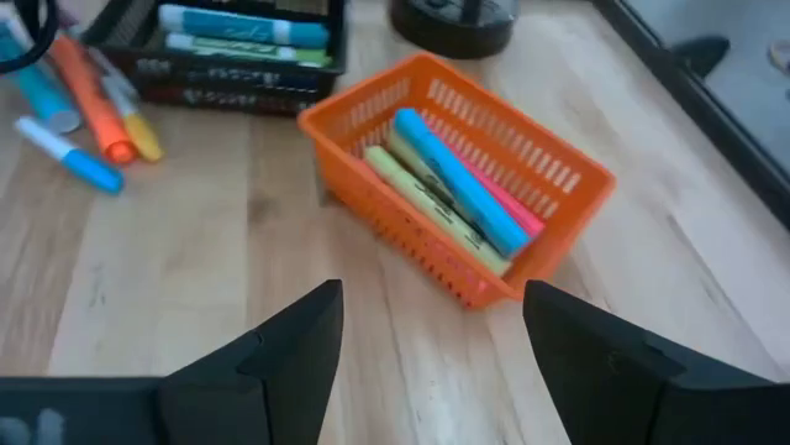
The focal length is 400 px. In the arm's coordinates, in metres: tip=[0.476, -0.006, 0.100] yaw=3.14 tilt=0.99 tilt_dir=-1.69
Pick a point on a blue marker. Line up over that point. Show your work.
Blue marker: at (506, 235)
Going straight down, the gripper lands at: (378, 389)
Error right in the image: about 0.065 m
Error up in the image: about 0.076 m
Image right, in the arm's axes = (cos(yaw), sin(yaw)) = (cos(3.14), sin(3.14)) = (-1.000, 0.002)
Image up, in the arm's axes = (-sin(yaw), cos(yaw)) = (-0.002, -1.000)
Move = error right * image right + error up * image up = 0.065 * (-1.000, 0.002) + 0.076 * (-0.002, -1.000) = (-0.065, -0.076) m
Target = tip + move = (0.476, -0.006) + (-0.065, -0.076) = (0.411, -0.082) m
Distance to move = sqrt((-0.065)^2 + (-0.076)^2) = 0.100 m
Lined up to begin with (within 0.02 m)? 0.100 >= 0.02, so no
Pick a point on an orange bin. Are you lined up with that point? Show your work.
Orange bin: at (561, 184)
Going straight down, the gripper lands at: (378, 389)
Error right in the image: about 0.107 m
Error up in the image: about 0.117 m
Image right, in the arm's axes = (cos(yaw), sin(yaw)) = (cos(3.14), sin(3.14)) = (-1.000, 0.002)
Image up, in the arm's axes = (-sin(yaw), cos(yaw)) = (-0.002, -1.000)
Move = error right * image right + error up * image up = 0.107 * (-1.000, 0.002) + 0.117 * (-0.002, -1.000) = (-0.107, -0.117) m
Target = tip + move = (0.476, -0.006) + (-0.107, -0.117) = (0.369, -0.123) m
Distance to move = sqrt((-0.107)^2 + (-0.117)^2) = 0.159 m
Lined up (within 0.02 m)? 0.159 >= 0.02, so no
